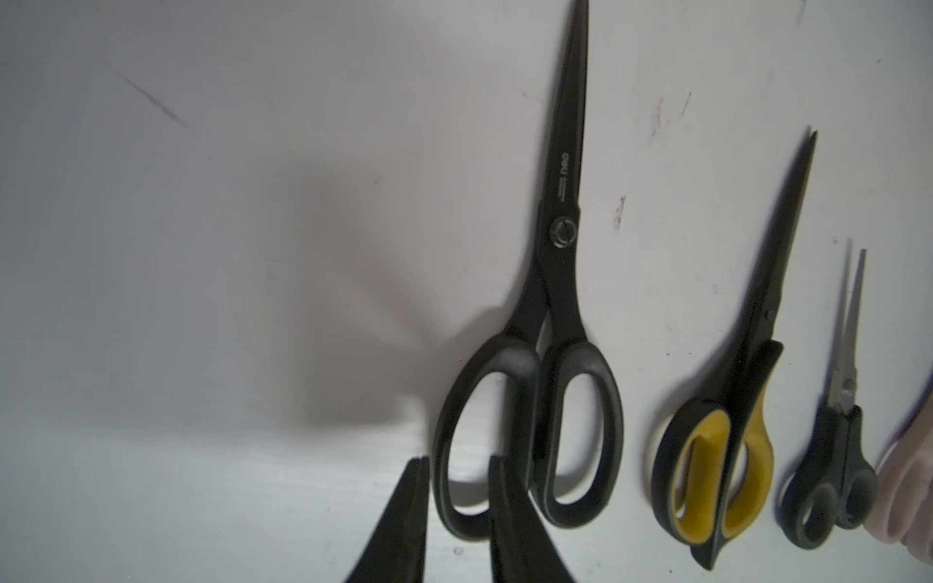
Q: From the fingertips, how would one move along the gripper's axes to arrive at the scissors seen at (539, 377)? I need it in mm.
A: 27 mm to the right, 10 mm up, 26 mm forward
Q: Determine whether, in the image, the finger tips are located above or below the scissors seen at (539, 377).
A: below
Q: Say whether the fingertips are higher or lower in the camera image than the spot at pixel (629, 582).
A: higher
